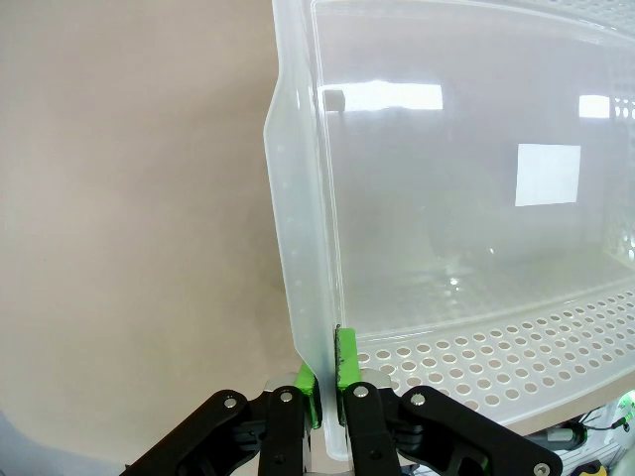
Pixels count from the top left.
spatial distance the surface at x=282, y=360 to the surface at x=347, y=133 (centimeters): 14.6
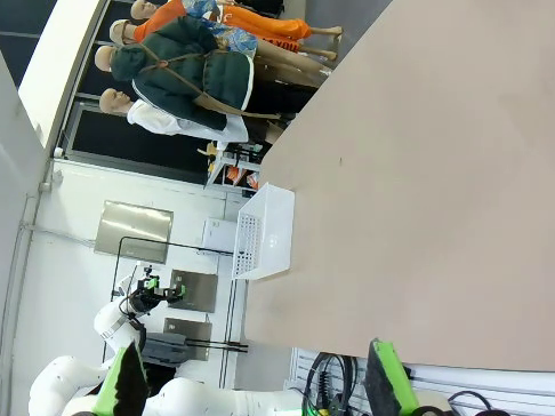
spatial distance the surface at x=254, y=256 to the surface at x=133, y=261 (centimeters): 315.4
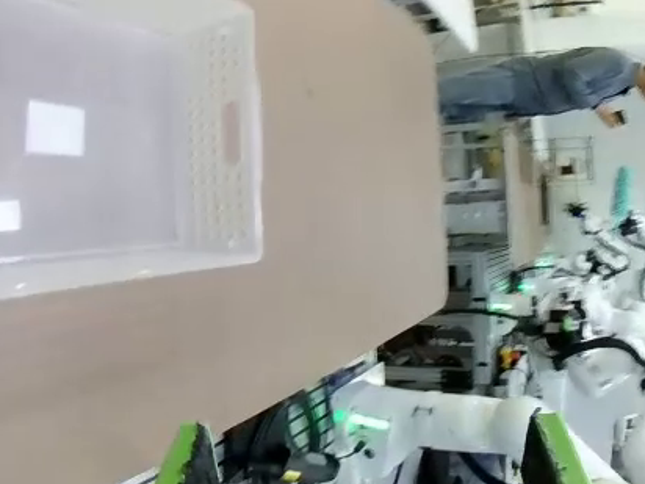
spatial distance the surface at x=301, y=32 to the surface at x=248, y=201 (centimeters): 30.4
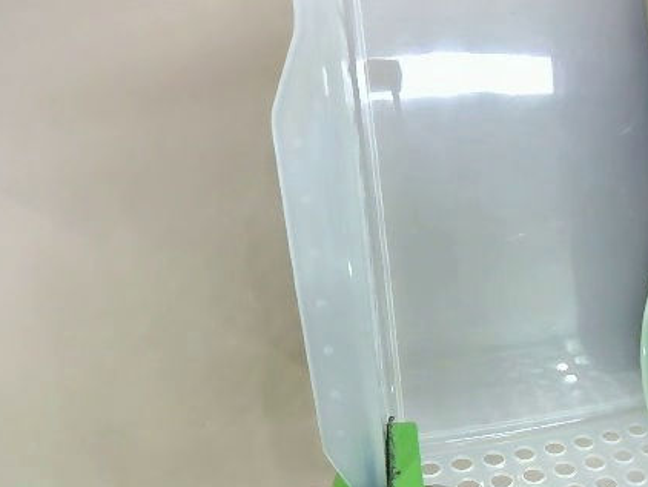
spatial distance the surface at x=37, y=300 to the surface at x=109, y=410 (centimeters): 5.6
